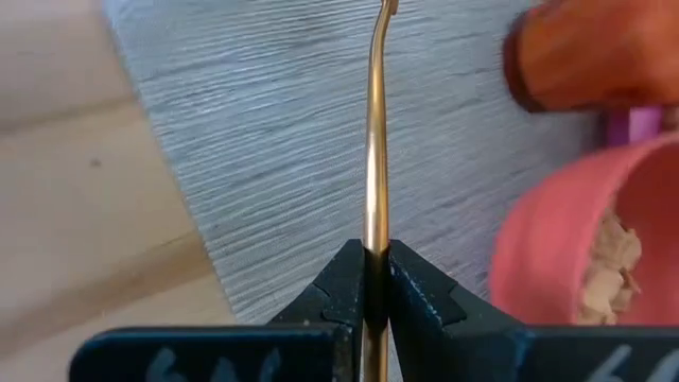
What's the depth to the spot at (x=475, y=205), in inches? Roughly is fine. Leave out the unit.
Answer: 8
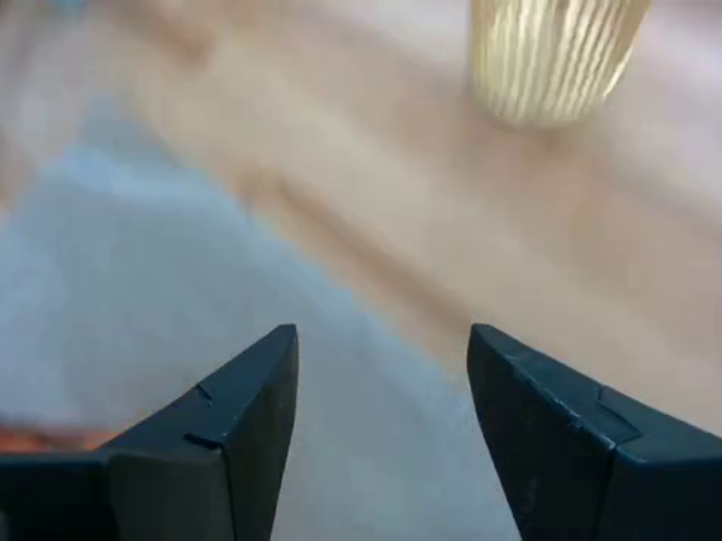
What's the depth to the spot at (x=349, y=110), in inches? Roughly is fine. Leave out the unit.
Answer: 11
